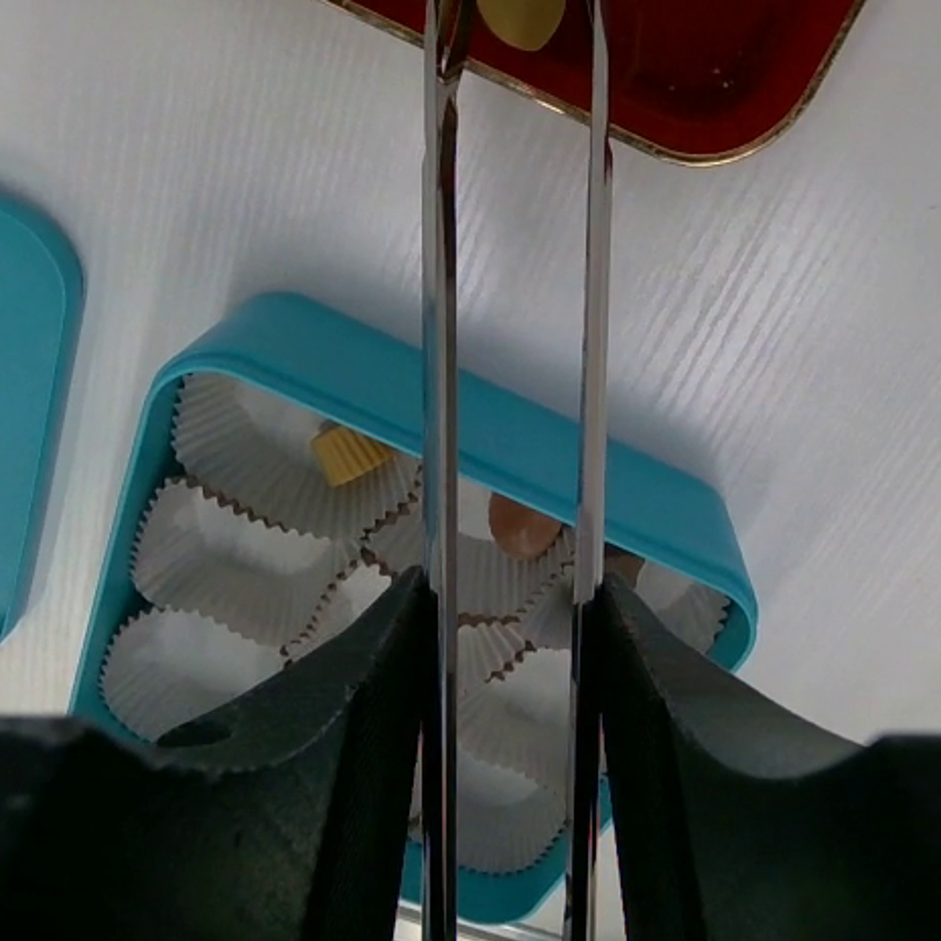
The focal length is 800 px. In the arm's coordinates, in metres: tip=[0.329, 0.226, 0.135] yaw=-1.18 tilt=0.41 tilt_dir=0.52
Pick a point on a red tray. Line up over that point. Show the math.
Red tray: pixel (710, 76)
Where the gripper would land: (538, 374)
Error right in the picture ≈ 0.045 m
Error up in the picture ≈ 0.086 m
Picture right, in the arm's axes = (cos(yaw), sin(yaw)) = (cos(-1.18), sin(-1.18)) = (0.381, -0.925)
Picture up, in the arm's axes = (-sin(yaw), cos(yaw)) = (0.925, 0.381)
Move = error right * picture right + error up * picture up = 0.045 * (0.381, -0.925) + 0.086 * (0.925, 0.381) = (0.097, -0.009) m
Goal = tip + move = (0.329, 0.226) + (0.097, -0.009) = (0.426, 0.217) m
Length of the move = sqrt(0.097^2 + (-0.009)^2) = 0.097 m
Lined up before moving (within 0.02 m)? 0.097 >= 0.02, so no
